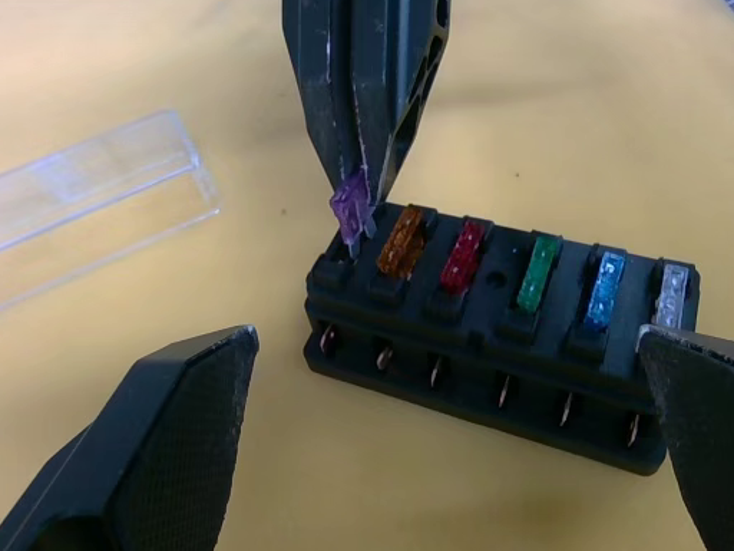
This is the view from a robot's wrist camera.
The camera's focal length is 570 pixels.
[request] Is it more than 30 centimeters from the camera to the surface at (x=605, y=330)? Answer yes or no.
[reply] No
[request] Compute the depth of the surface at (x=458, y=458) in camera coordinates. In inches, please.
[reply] Roughly 5.6 inches
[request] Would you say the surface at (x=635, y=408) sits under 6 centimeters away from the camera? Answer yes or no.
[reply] No
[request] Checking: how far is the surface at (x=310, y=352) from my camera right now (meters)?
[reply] Roughly 0.157 meters
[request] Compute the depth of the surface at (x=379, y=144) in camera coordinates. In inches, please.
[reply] Roughly 4.9 inches
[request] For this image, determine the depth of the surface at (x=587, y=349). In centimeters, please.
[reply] Roughly 12.0 centimeters
